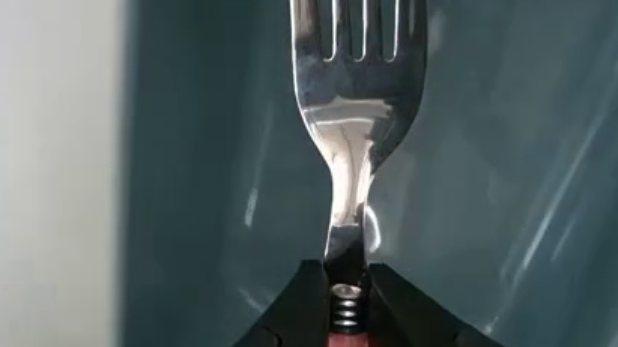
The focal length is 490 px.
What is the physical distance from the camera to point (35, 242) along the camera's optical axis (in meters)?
0.20

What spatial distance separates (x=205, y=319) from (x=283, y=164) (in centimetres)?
8.3

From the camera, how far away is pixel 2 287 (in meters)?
0.21

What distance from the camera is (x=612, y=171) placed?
0.17m

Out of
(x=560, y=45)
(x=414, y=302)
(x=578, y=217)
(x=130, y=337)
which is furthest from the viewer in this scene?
(x=130, y=337)

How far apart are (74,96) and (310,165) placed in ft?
0.29

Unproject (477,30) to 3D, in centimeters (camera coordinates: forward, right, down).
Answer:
(15.6, 5.3, -4.5)

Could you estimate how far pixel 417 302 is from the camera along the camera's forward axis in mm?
82

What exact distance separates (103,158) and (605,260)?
0.20m

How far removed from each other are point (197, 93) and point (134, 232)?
66 millimetres

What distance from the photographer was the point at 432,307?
0.08 meters

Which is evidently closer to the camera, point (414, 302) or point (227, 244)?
point (414, 302)

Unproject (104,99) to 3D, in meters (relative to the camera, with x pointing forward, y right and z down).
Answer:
(0.175, -0.074, -0.026)

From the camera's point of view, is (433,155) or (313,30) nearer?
(313,30)

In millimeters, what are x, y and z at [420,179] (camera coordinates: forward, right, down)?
(176, 40, 2)

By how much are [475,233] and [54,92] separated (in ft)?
0.53

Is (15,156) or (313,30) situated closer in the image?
(313,30)

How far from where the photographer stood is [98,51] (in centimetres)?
16.8

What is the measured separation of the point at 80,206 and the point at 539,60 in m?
0.18

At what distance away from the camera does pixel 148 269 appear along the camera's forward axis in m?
0.20

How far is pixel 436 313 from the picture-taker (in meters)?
0.08

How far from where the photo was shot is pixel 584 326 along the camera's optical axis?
19.9cm

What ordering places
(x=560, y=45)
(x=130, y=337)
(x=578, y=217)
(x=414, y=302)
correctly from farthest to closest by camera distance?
1. (x=130, y=337)
2. (x=578, y=217)
3. (x=560, y=45)
4. (x=414, y=302)
